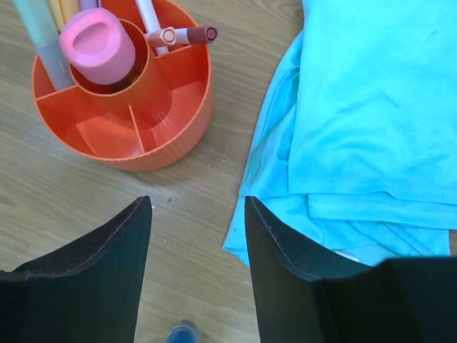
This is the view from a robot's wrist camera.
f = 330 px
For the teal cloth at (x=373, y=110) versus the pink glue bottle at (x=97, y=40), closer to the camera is the pink glue bottle.
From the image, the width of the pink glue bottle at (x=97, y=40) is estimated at 40 millimeters.
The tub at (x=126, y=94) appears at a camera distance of 239 millimeters.
